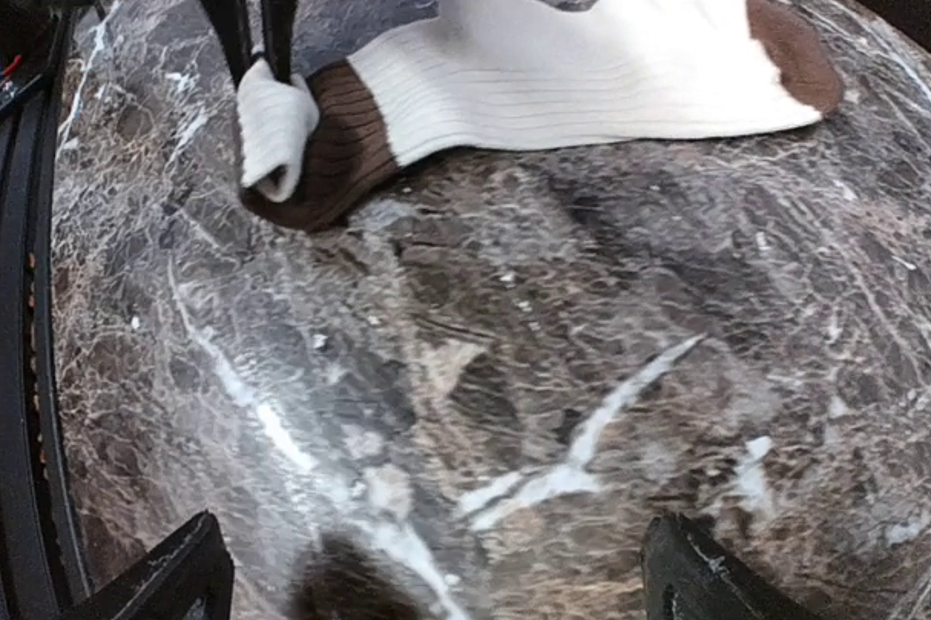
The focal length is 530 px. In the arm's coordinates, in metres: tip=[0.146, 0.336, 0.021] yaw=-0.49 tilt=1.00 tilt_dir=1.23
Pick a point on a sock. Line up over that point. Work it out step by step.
Sock: at (671, 57)
Spot straight below the gripper: (453, 553)
Gap right in the picture: about 0.082 m
Gap up in the picture: about 0.147 m
Picture right, in the arm's axes = (cos(yaw), sin(yaw)) = (cos(-0.49), sin(-0.49)) = (0.882, -0.471)
Picture up, in the arm's axes = (-sin(yaw), cos(yaw)) = (0.471, 0.882)
Move = gap right * picture right + gap up * picture up = 0.082 * (0.882, -0.471) + 0.147 * (0.471, 0.882) = (0.142, 0.091) m
Goal = tip + move = (0.146, 0.336) + (0.142, 0.091) = (0.288, 0.427) m
Distance to move = sqrt(0.142^2 + 0.091^2) = 0.169 m
Lined up before moving (within 0.02 m)? 0.169 >= 0.02, so no
